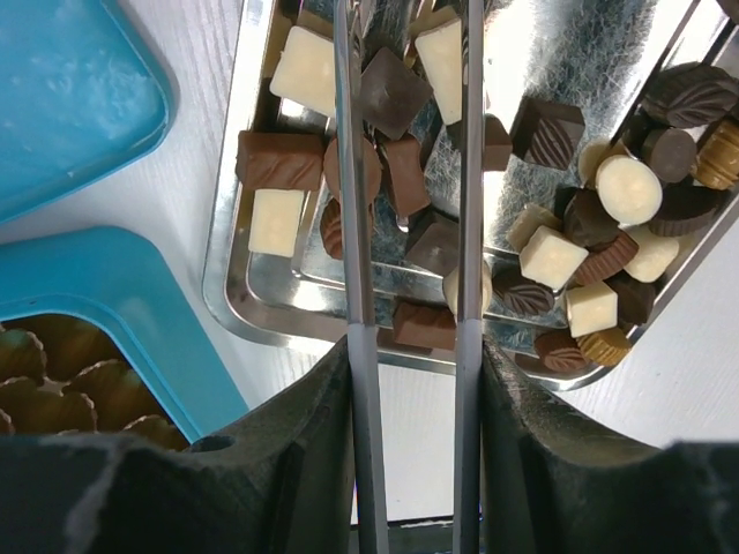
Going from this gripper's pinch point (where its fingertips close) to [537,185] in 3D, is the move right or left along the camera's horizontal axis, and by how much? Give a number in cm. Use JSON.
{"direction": "right", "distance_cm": 7.0}

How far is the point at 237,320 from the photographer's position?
27.8 centimetres

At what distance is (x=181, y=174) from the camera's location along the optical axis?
0.775 ft

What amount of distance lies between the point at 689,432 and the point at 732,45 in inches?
12.25

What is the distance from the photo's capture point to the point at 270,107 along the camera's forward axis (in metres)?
0.214

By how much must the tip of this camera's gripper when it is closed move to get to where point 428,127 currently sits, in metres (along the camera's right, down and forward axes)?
(0.013, -0.086, 0.075)

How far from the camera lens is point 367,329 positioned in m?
0.114

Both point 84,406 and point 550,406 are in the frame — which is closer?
point 550,406

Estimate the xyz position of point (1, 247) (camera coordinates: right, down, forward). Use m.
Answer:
(-0.171, -0.014, 0.252)

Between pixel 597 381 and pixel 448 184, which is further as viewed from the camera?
pixel 597 381

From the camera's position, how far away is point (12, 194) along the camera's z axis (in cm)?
23.5

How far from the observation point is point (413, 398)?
339 mm

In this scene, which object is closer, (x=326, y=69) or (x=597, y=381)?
(x=326, y=69)

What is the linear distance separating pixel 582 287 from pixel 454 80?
5.78 inches

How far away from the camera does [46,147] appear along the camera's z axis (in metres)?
0.223

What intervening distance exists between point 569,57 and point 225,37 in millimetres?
142

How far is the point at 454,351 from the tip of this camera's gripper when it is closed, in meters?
0.162

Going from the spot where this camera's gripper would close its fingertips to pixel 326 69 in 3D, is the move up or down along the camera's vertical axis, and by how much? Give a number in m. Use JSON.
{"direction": "up", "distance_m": 0.098}

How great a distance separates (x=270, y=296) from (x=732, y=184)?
246 millimetres

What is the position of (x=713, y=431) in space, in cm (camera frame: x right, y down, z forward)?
(28.6, 12.9, 38.4)

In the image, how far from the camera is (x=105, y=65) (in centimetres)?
20.4

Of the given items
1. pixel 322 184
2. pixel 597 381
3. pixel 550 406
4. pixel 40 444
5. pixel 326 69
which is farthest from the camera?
pixel 597 381

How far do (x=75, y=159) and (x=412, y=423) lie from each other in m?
0.255

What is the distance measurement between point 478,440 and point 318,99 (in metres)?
0.147

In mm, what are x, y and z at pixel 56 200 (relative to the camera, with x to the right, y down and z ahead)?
(-135, -33, 231)

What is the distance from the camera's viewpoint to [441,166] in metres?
0.235

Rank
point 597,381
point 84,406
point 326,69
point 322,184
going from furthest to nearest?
point 597,381, point 84,406, point 322,184, point 326,69
